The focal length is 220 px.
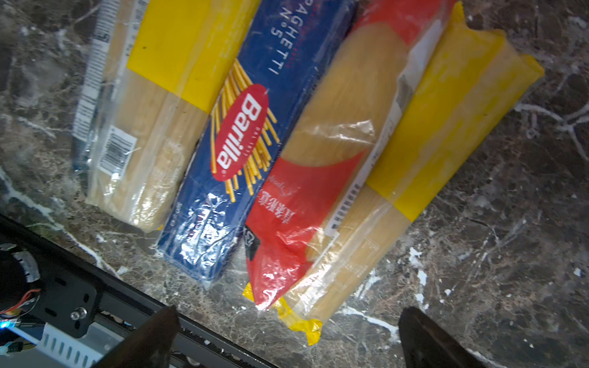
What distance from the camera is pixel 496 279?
0.218 m

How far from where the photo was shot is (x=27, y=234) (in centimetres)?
24.6

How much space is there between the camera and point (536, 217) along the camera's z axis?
21.2 cm

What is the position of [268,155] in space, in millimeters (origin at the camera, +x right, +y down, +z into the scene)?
(-23, -23, 193)

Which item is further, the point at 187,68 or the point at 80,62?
the point at 80,62

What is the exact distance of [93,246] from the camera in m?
0.244

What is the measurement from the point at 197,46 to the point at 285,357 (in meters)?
0.301

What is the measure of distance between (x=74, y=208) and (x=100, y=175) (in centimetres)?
10.1

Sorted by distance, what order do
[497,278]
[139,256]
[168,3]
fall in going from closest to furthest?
[168,3], [497,278], [139,256]

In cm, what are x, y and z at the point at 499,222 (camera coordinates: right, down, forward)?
(19.4, 3.4, 21.4)

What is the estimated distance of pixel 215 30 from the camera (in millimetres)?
185

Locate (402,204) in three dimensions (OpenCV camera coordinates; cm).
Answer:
(9.3, 1.7, 19.3)

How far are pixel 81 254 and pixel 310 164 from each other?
286 millimetres

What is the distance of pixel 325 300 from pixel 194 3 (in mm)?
264

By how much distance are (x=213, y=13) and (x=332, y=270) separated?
8.99 inches

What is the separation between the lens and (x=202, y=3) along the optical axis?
18.2 centimetres

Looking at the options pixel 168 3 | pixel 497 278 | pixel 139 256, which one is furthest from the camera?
pixel 139 256

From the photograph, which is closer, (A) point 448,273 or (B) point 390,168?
(B) point 390,168

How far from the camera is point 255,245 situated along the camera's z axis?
0.181 metres

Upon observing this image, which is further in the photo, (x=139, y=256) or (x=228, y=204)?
(x=139, y=256)

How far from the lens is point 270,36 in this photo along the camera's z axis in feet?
0.591

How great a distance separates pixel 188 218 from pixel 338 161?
0.139 m

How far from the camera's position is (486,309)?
22.1cm
